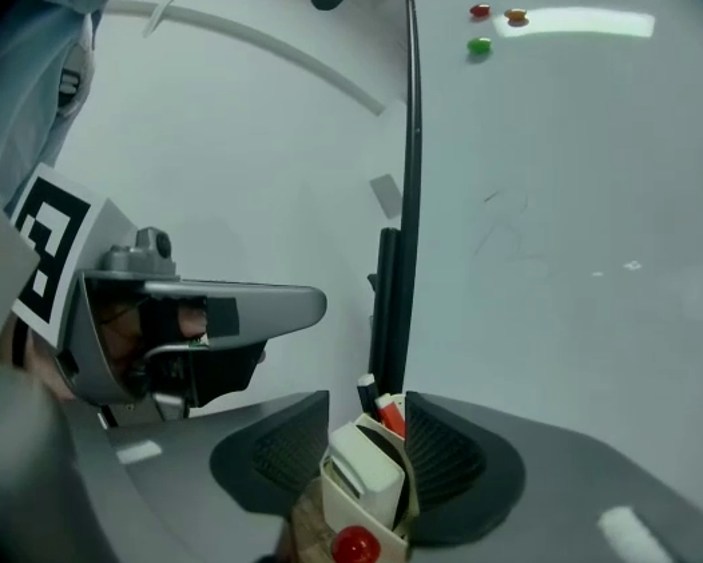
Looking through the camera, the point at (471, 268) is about 14.6 centimeters away.
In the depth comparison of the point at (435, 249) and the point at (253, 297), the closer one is the point at (253, 297).
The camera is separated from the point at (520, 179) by 11.6 centimeters.
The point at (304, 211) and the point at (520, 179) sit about 78.6 centimeters from each other.
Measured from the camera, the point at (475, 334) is 13.9 centimeters away.
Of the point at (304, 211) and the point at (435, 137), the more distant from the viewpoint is the point at (304, 211).
